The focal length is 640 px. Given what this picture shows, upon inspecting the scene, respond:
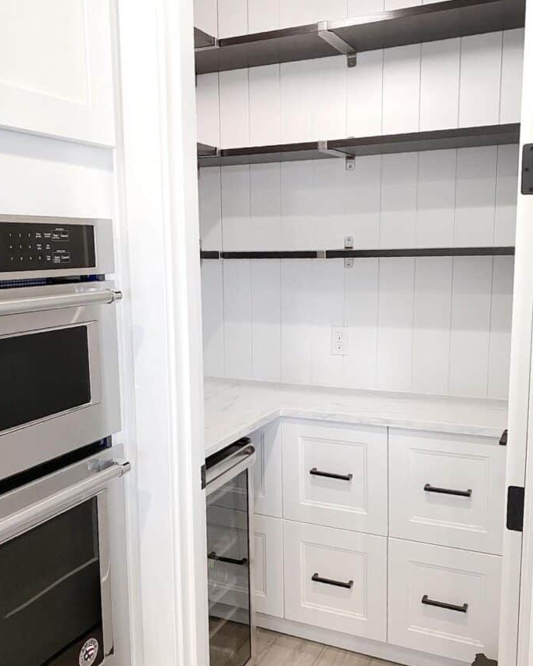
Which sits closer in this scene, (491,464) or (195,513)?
(195,513)

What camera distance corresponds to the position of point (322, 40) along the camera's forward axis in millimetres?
2235

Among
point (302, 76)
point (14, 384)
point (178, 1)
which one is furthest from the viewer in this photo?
point (302, 76)

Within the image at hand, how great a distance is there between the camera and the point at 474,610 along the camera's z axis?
2.17 meters

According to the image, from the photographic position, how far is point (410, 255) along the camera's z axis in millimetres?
2277

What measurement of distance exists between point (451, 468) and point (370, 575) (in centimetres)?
51

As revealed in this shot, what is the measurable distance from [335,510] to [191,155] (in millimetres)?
1507

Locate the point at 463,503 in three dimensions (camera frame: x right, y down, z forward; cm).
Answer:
(66, 57, 217)

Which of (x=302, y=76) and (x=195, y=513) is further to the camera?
(x=302, y=76)

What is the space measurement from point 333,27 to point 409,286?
38.4 inches

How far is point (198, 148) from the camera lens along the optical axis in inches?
91.6

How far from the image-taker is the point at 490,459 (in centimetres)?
210

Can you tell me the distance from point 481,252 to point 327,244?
65 cm

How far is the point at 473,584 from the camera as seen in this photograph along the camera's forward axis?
2.17m

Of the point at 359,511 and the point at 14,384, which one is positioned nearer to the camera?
the point at 14,384

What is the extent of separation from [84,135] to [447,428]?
150 cm

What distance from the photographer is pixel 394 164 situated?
2.44 metres

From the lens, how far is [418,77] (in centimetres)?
233

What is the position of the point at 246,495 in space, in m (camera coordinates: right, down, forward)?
(-0.07, 0.55, 2.18)

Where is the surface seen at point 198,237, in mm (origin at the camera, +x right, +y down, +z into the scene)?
(-146, -204, 1362)

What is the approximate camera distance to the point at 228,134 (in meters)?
2.69

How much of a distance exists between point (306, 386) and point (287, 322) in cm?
28

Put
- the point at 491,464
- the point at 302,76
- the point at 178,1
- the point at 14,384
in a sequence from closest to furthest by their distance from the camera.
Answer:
1. the point at 14,384
2. the point at 178,1
3. the point at 491,464
4. the point at 302,76
